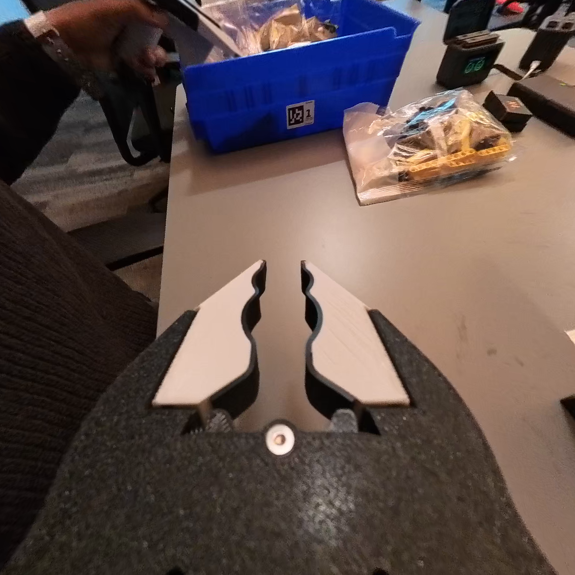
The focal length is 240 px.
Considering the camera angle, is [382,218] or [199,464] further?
[382,218]

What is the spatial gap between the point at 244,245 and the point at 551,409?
27.9cm

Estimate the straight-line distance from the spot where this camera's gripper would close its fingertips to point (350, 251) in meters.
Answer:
0.116

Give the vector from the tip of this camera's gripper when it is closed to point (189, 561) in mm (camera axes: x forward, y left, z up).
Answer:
(-115, 15, -57)

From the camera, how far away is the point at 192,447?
5.1 centimetres

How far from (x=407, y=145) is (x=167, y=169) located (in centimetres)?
166.7

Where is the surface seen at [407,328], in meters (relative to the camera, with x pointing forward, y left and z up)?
(0.201, -0.100, -0.034)

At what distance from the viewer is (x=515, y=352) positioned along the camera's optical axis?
0.186 m

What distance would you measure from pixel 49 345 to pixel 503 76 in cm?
71.7

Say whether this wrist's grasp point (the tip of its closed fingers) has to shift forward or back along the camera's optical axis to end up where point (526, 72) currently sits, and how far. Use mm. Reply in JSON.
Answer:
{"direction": "forward", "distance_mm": 270}

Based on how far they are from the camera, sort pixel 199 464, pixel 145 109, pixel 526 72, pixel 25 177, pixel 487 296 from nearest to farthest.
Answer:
pixel 199 464, pixel 487 296, pixel 526 72, pixel 145 109, pixel 25 177

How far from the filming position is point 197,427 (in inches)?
2.41

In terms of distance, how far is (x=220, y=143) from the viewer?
335 mm

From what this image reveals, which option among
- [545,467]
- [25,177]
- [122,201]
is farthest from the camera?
[25,177]

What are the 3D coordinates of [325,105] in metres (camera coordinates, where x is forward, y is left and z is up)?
(0.332, -0.053, 0.250)

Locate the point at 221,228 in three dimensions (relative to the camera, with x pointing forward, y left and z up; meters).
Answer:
(0.275, 0.076, 0.067)

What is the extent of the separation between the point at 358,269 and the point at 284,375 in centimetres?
12.2

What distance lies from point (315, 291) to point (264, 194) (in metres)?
0.230

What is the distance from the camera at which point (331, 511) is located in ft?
0.139

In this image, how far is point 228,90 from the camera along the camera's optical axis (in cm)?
28.2

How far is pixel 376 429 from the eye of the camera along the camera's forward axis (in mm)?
60

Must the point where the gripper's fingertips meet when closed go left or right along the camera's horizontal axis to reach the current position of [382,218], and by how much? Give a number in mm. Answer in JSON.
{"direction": "right", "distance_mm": 105}

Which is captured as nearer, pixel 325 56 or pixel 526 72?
pixel 325 56

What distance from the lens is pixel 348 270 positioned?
235 mm

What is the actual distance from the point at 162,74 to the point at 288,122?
1.269 metres

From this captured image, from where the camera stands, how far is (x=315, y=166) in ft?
1.063

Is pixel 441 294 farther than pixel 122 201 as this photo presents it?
No
